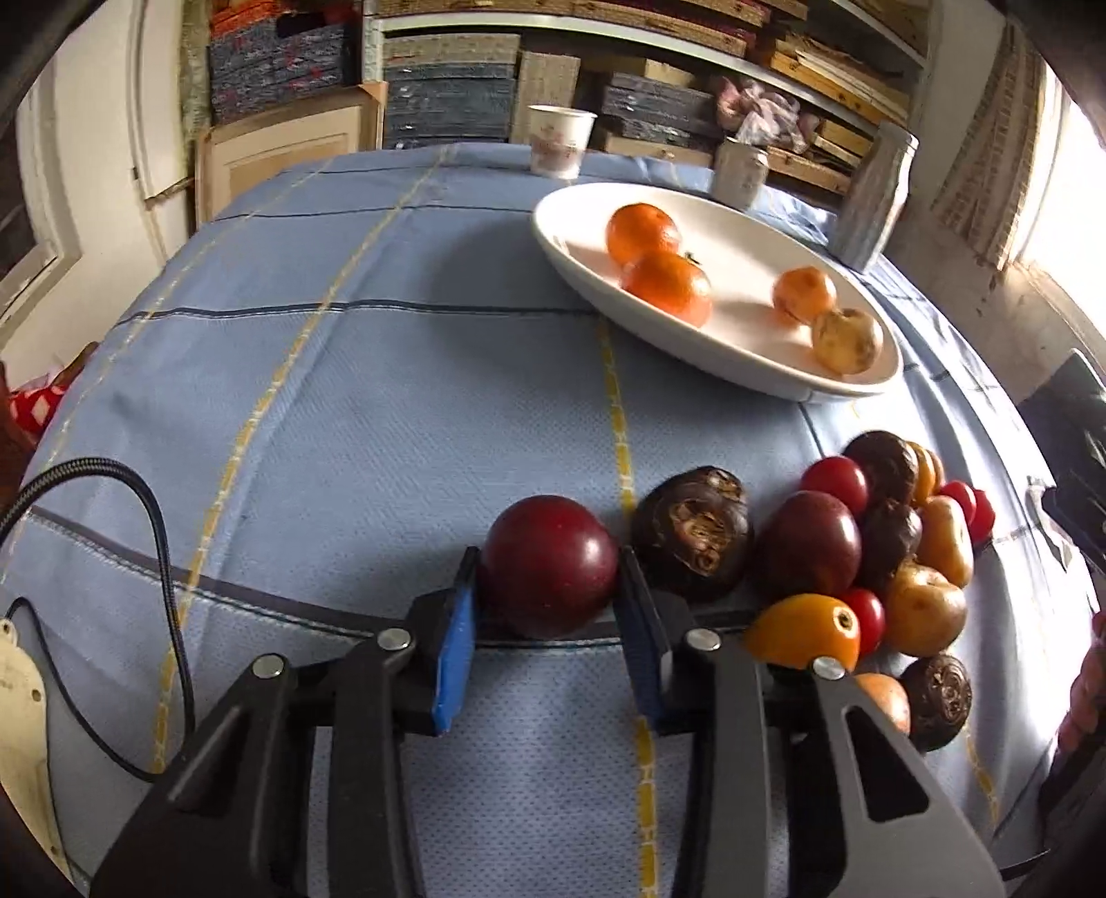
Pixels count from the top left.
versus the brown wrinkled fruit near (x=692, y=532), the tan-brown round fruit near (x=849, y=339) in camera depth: farther
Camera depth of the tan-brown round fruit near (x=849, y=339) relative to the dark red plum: farther.
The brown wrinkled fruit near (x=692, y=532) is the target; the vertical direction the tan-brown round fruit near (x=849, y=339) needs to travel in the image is down.
